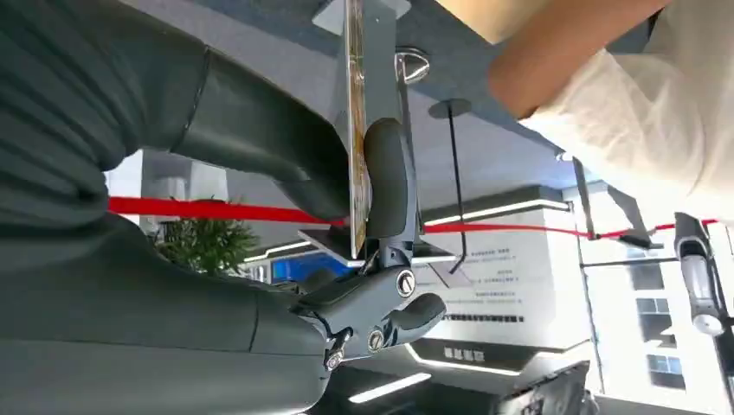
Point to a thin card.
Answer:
[354,130]

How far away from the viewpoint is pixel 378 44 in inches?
61.44

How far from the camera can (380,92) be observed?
5.023 ft
